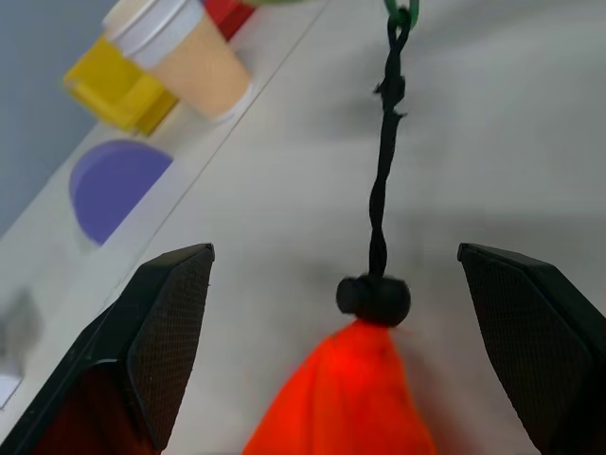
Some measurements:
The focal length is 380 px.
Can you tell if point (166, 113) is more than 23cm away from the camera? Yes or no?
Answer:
Yes
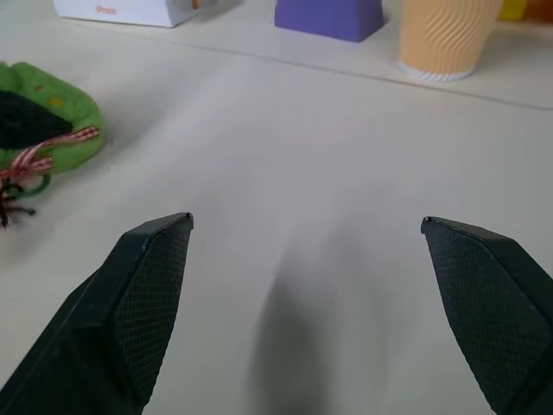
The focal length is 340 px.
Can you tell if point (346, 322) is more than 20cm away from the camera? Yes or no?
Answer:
No
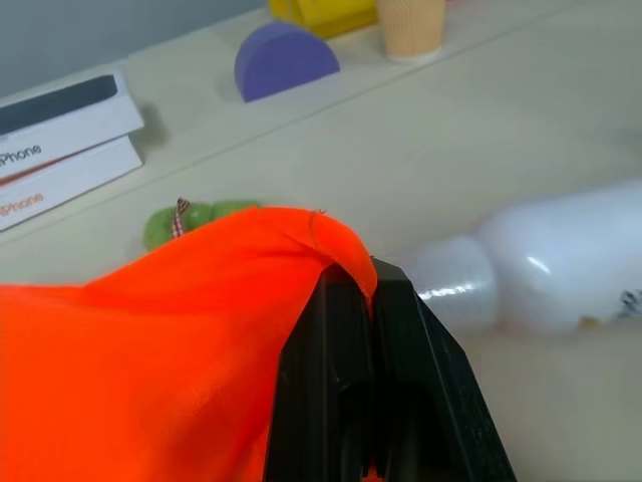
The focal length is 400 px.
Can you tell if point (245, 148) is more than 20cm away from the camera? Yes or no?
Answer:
Yes
